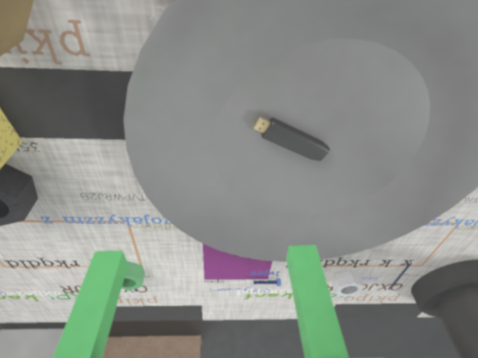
(1) Must the end effector translate rightward to align with the plate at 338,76?
Solution: yes
(2) How long is a straight line from the fingertips to the bolt? Don't use digits.
Solution: seven inches
(3) fingertips to the nut at 135,275, forward component along the approach axis only? Don't use digits.
Solution: three inches
(4) Gripper needs to go left or right to reach the nut at 135,275?
Solution: left
(5) Is the plug left or right of the gripper, and by how much? Don't use digits.
Solution: right by two inches
